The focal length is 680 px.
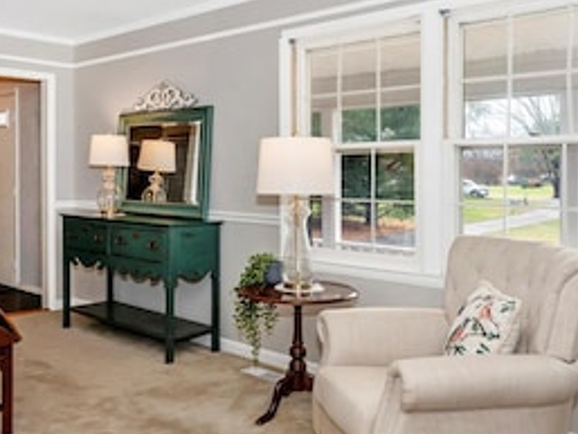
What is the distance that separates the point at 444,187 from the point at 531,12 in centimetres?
91

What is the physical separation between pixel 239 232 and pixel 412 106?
4.67 ft

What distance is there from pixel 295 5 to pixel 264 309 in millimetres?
1832

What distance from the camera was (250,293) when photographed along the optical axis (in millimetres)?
3462

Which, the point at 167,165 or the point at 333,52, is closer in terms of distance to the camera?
the point at 333,52

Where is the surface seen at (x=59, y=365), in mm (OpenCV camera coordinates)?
(-1409, 903, 4068)

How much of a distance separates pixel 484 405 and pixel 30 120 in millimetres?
5141

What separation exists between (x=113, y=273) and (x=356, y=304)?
2123 millimetres

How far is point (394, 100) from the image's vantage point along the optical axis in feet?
12.0

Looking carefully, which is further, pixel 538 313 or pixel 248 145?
pixel 248 145

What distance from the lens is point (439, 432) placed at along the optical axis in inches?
84.6

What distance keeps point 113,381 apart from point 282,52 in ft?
7.07

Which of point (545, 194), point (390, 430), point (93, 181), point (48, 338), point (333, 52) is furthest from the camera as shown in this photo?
point (93, 181)

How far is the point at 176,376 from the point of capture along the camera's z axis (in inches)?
153

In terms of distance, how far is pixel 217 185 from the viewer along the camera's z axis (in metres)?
4.53

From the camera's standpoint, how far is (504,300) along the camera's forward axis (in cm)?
249

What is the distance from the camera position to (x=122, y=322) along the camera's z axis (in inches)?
179

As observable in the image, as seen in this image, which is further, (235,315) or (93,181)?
(93,181)

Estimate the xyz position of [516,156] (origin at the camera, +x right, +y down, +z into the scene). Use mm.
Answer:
(1062, -291, 3282)

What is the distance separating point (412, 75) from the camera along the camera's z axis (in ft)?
11.8

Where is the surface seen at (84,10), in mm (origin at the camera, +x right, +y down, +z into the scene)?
(-1439, -1449, 4600)

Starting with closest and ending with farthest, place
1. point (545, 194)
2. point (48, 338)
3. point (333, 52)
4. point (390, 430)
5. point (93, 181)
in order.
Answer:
1. point (390, 430)
2. point (545, 194)
3. point (333, 52)
4. point (48, 338)
5. point (93, 181)

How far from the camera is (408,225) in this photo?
3664 mm
